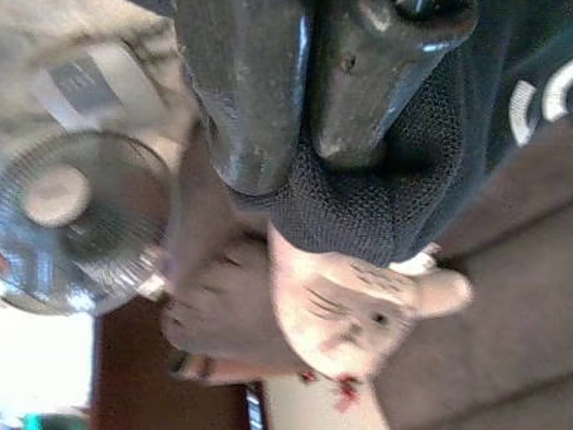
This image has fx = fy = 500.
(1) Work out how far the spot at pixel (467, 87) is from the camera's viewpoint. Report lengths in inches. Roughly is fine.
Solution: I'd say 3 inches.
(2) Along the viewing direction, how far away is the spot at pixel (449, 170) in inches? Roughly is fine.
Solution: I'd estimate 3 inches.
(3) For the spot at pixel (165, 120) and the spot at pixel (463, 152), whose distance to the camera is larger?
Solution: The spot at pixel (165, 120), by depth.
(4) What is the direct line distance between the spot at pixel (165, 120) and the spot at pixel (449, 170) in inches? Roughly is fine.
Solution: 32 inches or so.
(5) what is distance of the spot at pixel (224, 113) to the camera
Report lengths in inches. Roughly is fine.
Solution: I'd estimate 3 inches.
